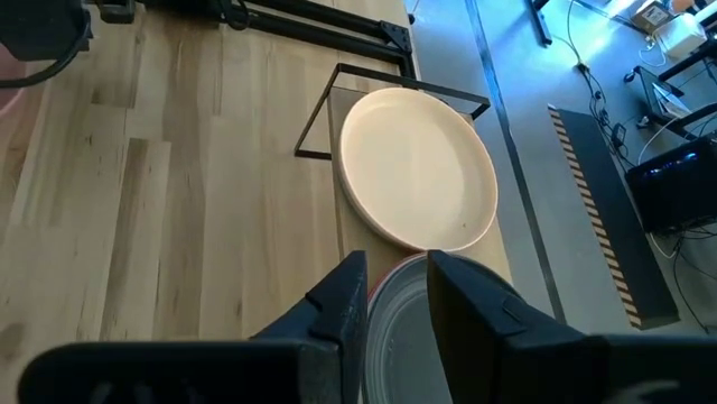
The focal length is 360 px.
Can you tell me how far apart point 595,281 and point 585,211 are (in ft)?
1.464

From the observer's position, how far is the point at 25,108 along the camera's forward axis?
394mm

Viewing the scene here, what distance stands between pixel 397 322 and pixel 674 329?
2691mm

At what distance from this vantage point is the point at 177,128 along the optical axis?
0.458 meters

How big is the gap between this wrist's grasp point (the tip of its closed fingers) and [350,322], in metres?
0.046

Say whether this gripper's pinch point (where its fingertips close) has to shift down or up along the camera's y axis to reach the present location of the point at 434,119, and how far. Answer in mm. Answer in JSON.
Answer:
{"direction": "up", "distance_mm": 116}

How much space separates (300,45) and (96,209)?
0.386 metres

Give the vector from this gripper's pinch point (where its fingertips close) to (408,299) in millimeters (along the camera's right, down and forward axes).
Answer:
(25, 60, 189)

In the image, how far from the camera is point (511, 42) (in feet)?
8.742

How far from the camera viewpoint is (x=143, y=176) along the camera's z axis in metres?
0.420

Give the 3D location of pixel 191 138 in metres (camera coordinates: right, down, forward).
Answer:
(-0.222, -0.082, 0.461)

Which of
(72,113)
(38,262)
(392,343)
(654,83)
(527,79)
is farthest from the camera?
(654,83)

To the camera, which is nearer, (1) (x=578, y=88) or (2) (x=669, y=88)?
(1) (x=578, y=88)

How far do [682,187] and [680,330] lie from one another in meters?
0.894

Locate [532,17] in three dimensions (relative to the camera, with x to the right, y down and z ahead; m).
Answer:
(1.379, -1.526, 2.973)

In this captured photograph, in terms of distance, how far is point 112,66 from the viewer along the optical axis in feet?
1.485

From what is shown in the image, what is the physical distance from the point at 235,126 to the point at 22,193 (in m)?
0.234

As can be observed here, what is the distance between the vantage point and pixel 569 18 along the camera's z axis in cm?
325.5

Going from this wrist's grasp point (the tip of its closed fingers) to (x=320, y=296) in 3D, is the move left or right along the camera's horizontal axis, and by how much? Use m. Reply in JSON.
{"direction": "left", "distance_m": 0.020}

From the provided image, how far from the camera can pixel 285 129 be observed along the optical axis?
1.722ft

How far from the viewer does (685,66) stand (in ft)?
10.651

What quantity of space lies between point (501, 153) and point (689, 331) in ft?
5.280

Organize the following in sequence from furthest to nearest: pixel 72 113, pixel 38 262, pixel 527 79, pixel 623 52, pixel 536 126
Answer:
pixel 623 52 > pixel 527 79 > pixel 536 126 > pixel 72 113 > pixel 38 262

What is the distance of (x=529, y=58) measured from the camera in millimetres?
2679

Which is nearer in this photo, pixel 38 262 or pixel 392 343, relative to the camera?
pixel 392 343

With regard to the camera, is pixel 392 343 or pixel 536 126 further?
pixel 536 126

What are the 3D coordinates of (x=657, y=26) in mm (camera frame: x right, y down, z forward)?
(3118, -1885, 3851)
